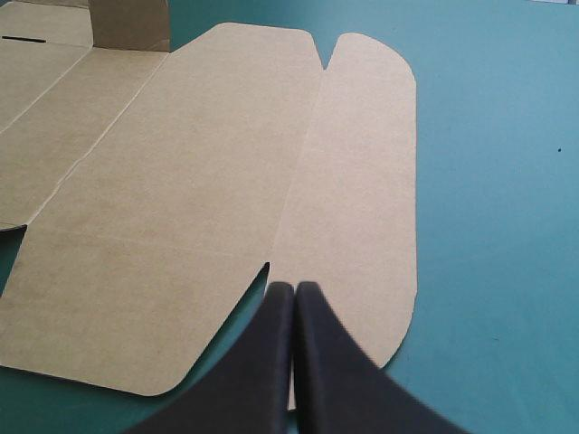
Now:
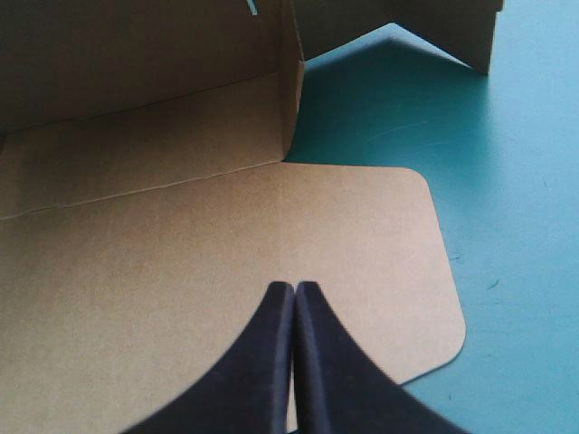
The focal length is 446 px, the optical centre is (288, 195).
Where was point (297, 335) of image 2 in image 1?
on the gripper
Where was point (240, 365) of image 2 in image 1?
on the gripper
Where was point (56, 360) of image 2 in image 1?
out of view
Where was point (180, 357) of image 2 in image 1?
[82, 305]
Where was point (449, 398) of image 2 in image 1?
hidden
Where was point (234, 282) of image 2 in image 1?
[146, 251]
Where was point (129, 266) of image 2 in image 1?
[44, 226]
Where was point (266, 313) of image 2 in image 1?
on the gripper
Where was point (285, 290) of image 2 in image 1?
on the gripper
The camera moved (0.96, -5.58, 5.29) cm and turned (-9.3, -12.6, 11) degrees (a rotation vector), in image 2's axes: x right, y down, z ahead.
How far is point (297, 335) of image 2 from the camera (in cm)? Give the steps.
Same point in image 1: it moves with the camera, so can't triangulate
Depth ≈ 9.7 cm
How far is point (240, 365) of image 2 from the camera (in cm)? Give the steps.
Same point in image 1: it moves with the camera, so can't triangulate
Depth ≈ 7.8 cm
